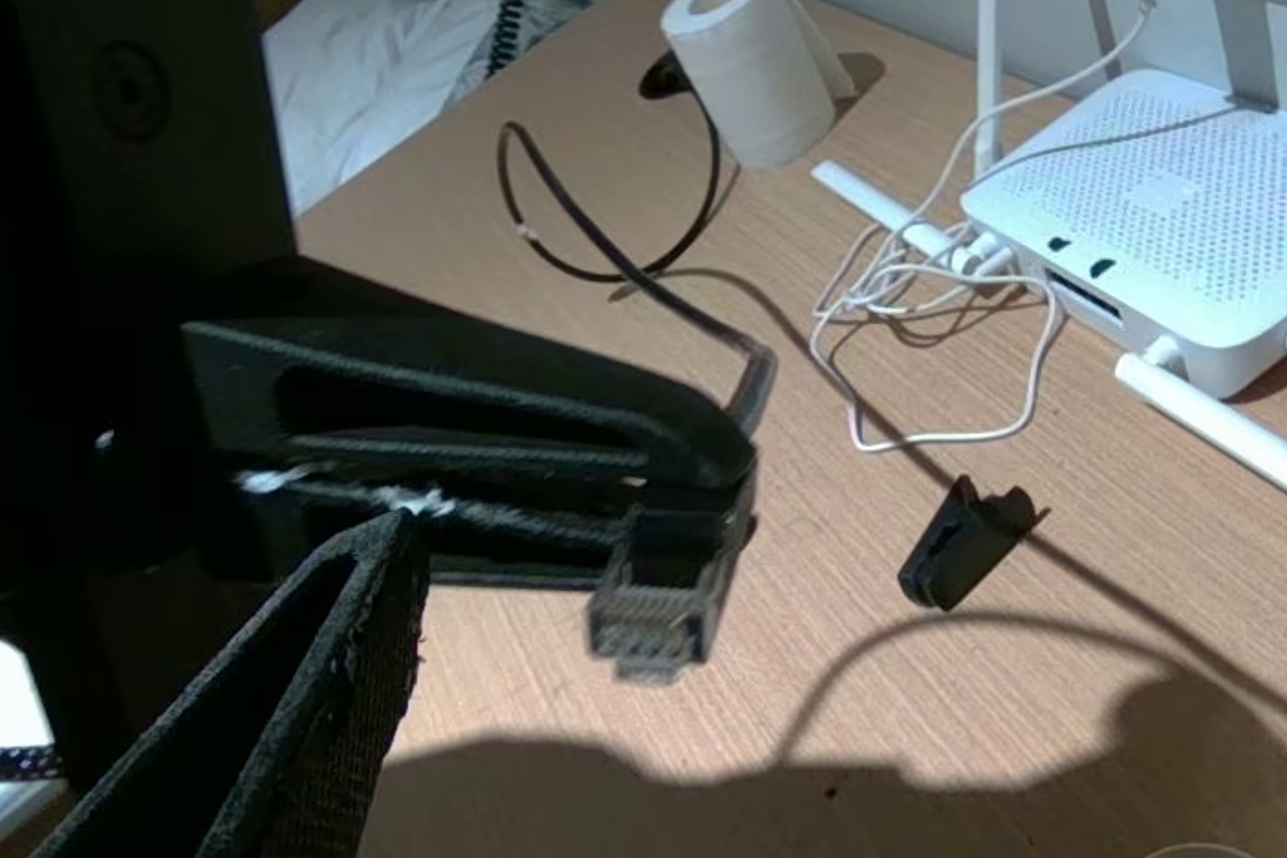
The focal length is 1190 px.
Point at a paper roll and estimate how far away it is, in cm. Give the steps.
Position in the image: (757, 57)
Endpoints: (698, 96), (816, 26)
Apparent size = √((816 − 698)² + (96 − 26)²) = 137 px
True size ≈ 8.2 cm
Distance from the camera = focal length × true size / apparent size = 1190 × 8.2 / 137 = 71.2 cm
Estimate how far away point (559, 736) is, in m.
0.50
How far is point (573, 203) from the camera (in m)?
0.80
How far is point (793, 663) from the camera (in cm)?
47.3
